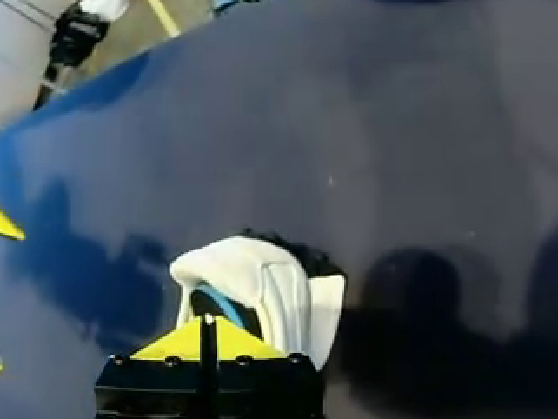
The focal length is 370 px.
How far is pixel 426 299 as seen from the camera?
0.794 ft

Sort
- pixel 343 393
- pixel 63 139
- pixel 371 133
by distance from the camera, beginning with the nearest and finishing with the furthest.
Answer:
pixel 343 393, pixel 371 133, pixel 63 139

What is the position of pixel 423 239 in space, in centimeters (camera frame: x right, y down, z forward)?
(10.6, 2.3, 25.3)

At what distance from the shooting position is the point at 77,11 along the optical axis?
1.79m

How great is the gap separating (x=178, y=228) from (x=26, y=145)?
1.330 ft

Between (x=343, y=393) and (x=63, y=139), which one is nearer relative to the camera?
(x=343, y=393)

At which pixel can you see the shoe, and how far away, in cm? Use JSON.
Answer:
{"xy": [265, 282], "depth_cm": 18.1}

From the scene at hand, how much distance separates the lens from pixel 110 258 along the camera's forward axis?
1.222 ft

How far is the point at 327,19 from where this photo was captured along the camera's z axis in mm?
327

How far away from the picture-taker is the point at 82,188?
42.3 centimetres

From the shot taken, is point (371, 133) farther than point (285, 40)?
No

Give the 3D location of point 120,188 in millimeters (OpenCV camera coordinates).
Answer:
(-179, -22, 391)

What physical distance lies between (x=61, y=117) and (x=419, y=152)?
1.676 feet

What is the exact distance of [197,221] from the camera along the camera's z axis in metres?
0.34

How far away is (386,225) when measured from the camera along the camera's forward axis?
0.875 feet

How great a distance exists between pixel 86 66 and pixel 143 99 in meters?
1.91

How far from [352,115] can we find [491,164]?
0.12 meters

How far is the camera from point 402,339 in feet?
0.79
